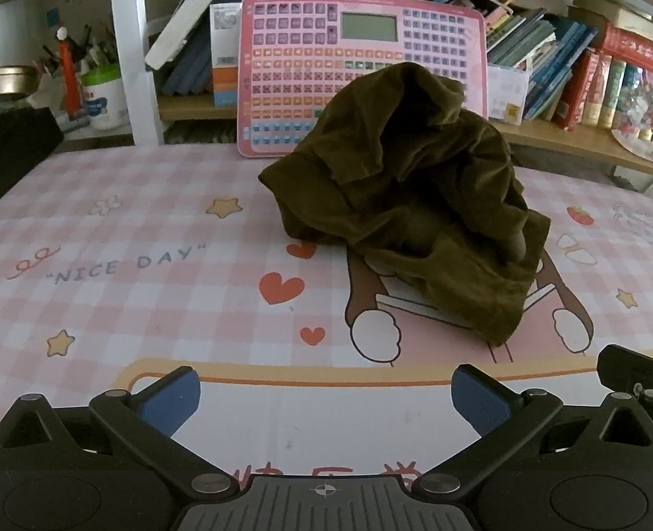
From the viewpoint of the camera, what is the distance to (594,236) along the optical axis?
14.28 inches

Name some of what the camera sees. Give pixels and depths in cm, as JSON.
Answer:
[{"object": "pink keyboard toy", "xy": [363, 50], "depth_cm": 41.8}, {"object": "olive-brown garment", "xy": [410, 196], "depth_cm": 30.1}]

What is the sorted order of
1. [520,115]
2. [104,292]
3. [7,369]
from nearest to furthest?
[7,369] → [104,292] → [520,115]

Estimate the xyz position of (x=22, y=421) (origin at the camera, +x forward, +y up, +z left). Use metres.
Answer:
(0.066, -0.036, 0.072)

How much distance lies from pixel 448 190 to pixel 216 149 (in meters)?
0.310

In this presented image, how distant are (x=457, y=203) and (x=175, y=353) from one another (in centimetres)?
22.6

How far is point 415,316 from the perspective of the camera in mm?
271

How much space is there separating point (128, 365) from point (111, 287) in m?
0.083

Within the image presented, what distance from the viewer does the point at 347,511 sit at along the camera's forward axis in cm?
5.2

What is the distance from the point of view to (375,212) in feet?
0.979

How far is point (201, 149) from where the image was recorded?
469 millimetres

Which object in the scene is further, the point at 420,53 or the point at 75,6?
the point at 75,6

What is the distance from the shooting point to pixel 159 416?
0.101 meters

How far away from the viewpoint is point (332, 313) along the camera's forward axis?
27.2cm

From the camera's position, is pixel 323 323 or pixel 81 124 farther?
pixel 81 124

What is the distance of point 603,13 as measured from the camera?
40.0cm

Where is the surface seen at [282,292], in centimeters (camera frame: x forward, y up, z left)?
(28.5, -1.9, 3.3)

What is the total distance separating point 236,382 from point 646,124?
689 mm
